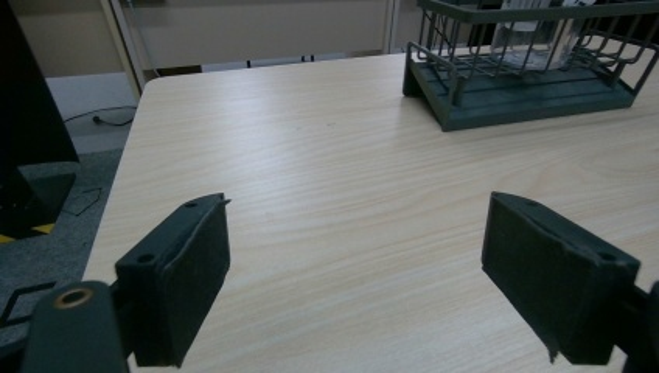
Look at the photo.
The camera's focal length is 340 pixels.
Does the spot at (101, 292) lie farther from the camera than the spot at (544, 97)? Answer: no
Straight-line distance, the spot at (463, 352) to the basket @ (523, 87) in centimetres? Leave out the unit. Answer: 30.8
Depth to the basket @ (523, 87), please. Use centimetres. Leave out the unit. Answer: 35.4
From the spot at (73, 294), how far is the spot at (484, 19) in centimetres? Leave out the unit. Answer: 30.7
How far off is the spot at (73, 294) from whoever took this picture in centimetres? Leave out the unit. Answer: 6.1
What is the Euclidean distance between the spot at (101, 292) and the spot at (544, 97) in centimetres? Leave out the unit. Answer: 40.8
